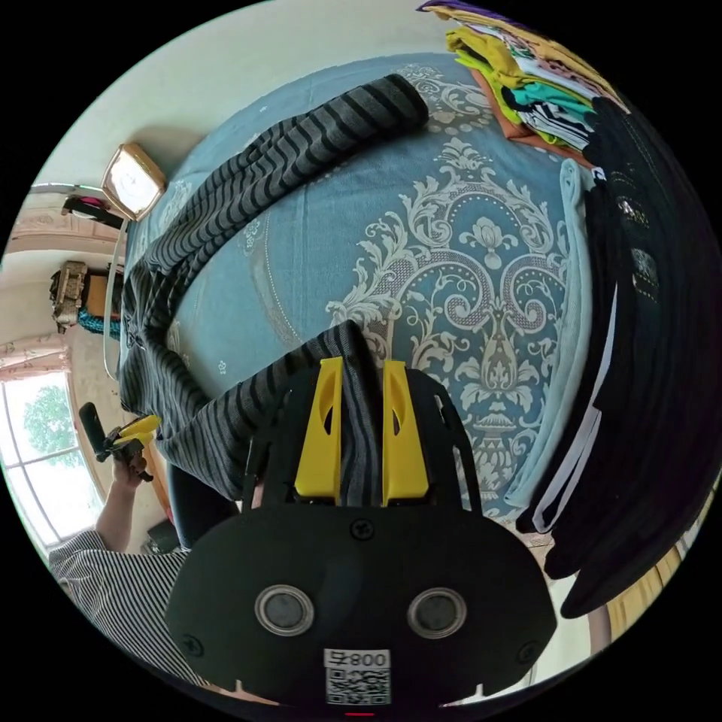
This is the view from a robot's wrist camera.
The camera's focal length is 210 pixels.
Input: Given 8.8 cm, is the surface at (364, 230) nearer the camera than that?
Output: no
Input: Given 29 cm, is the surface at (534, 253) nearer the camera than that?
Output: yes
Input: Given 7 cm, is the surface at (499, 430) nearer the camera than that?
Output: no
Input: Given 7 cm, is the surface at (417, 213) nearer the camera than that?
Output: no
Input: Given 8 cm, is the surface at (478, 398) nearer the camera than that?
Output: no
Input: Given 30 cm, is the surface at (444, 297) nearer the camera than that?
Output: yes
